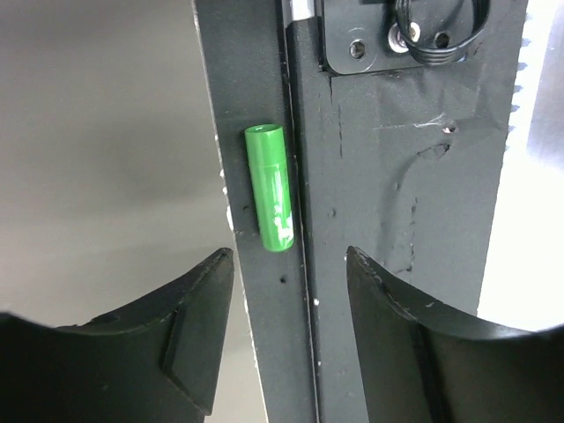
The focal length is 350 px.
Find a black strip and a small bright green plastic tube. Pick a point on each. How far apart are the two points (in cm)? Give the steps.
Black strip: pixel (251, 70), depth: about 16.1 cm
Small bright green plastic tube: pixel (271, 187), depth: about 17.3 cm
Offset in the image plane: about 5.5 cm
Depth offset = 17.3 - 16.1 = 1.2 cm
Straight-line distance = sqrt(offset in the image plane^2 + depth offset^2) = sqrt(5.5^2 + 1.2^2) = 5.6 cm
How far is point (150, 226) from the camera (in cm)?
17.1
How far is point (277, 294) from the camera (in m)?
0.21
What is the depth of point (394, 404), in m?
0.08
